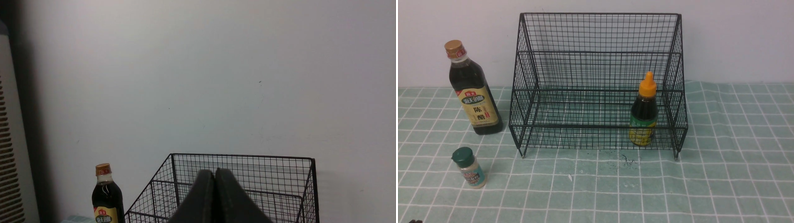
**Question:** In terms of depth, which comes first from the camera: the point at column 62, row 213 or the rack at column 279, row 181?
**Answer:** the rack at column 279, row 181

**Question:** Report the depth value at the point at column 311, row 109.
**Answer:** 56.9 cm

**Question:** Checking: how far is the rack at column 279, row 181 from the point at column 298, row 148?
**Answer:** 8.6 cm

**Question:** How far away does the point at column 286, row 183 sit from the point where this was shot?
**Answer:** 61.5 cm

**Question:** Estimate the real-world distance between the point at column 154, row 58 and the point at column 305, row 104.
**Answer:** 40.0 cm

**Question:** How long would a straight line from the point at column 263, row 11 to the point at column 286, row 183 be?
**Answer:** 36.8 cm

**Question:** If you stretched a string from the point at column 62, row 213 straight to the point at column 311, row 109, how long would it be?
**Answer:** 100.6 cm

